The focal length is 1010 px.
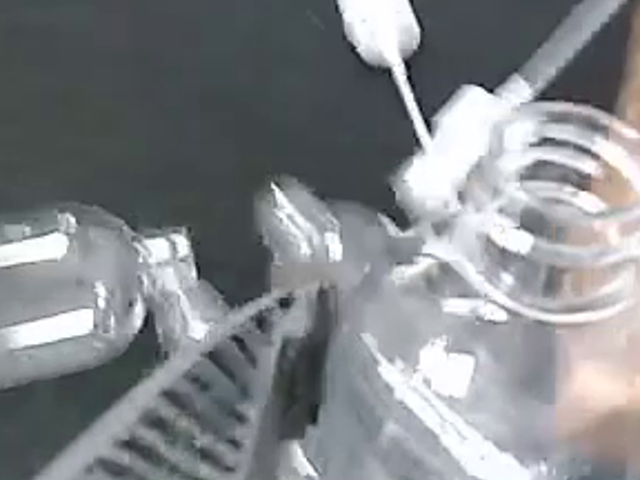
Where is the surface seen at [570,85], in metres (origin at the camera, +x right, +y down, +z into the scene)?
(0.084, -0.052, 0.330)

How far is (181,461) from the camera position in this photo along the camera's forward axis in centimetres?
10.2

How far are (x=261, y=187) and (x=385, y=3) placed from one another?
7.9 centimetres

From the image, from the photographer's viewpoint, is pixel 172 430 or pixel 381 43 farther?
pixel 381 43

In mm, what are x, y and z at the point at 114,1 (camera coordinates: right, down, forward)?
(-71, -83, 355)

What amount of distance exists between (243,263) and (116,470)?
0.685 feet

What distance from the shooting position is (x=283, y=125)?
0.328 metres

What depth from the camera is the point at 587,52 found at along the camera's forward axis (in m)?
0.335

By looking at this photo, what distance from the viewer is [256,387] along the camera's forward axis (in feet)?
0.365

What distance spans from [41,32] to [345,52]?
10.3cm

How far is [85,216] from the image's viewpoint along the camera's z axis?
31.3 centimetres

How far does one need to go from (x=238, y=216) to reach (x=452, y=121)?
0.075 meters

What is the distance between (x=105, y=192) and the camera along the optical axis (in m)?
0.321

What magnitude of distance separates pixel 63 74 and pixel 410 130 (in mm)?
116

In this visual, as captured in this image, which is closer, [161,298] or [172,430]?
[172,430]

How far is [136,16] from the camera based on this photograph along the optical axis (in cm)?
35.1

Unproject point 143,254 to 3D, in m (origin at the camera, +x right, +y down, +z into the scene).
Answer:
(-0.051, 0.004, 0.306)

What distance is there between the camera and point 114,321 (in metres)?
0.300

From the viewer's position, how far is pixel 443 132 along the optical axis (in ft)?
1.058

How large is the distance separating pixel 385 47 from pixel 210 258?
9.2 cm
